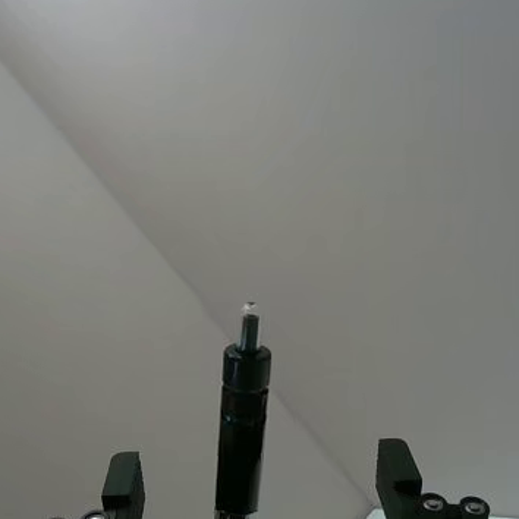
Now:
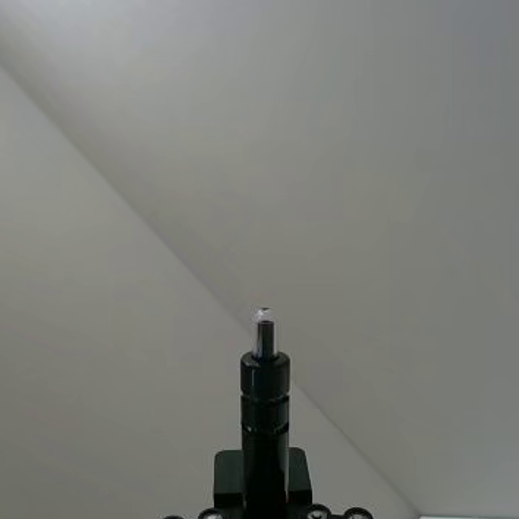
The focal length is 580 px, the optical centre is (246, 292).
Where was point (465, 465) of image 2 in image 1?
[421, 460]
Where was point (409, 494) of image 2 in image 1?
[366, 486]
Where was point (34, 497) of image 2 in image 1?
out of view
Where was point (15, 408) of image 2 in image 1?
out of view
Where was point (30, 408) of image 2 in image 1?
out of view
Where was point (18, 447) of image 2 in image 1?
out of view
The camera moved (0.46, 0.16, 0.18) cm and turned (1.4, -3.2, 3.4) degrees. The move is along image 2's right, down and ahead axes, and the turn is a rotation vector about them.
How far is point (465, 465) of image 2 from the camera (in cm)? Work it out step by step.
In image 1: (421, 460)
Lens distortion: small
Corrected for the turn = (421, 460) rotated by (-1.4, 3.2, -3.4) degrees = (469, 467)
Shift in x = 469 − 465 = 4 px, too small to triangulate
Estimated depth ≈ 61.1 cm
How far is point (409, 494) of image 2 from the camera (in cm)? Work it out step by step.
In image 1: (366, 486)
Lens distortion: small
Corrected for the turn = (366, 486) rotated by (-1.4, 3.2, -3.4) degrees = (413, 496)
Shift in x = 413 − 409 = 4 px, too small to triangulate
Estimated depth ≈ 75.4 cm
